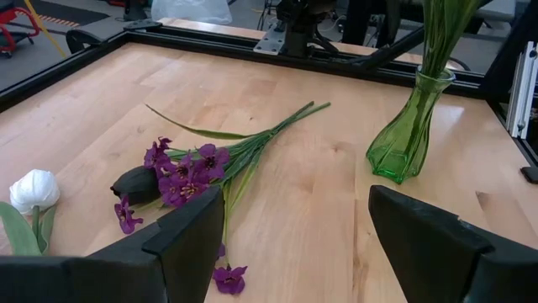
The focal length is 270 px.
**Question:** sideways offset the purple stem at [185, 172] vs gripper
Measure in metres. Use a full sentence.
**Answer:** The lateral move that lines the hand up with the purple stem at [185, 172] is 0.086 metres to the left.

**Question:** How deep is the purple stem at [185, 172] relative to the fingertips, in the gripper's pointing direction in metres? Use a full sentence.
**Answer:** The gripper's remaining advance to be level with the purple stem at [185, 172] is 0.122 metres.

